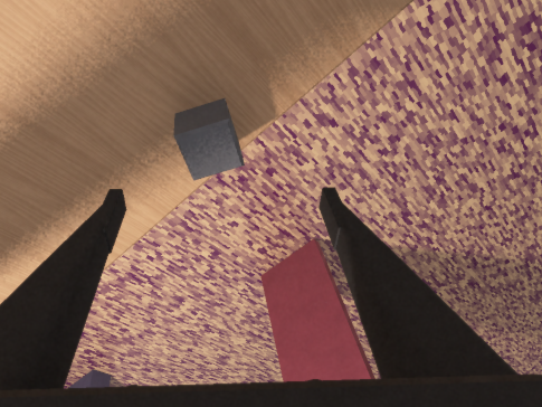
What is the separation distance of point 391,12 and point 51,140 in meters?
0.182

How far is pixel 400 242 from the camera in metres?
1.759

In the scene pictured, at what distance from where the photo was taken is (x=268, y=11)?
0.540 ft

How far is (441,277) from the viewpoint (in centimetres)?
199.6

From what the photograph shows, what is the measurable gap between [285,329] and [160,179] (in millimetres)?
1363

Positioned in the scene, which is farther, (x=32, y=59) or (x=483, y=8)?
(x=483, y=8)

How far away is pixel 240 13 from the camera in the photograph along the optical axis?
6.40 inches

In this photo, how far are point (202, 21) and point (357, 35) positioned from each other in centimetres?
7.6

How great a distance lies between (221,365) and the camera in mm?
2158

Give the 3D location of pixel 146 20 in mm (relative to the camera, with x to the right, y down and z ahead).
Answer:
(-56, -82, 156)

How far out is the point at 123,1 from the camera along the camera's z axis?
149mm

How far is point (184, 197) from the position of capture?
220 mm

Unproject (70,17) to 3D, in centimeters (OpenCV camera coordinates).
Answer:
(-8.8, -8.1, 14.9)

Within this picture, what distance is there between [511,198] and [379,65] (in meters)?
0.969

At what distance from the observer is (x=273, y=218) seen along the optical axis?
4.986ft
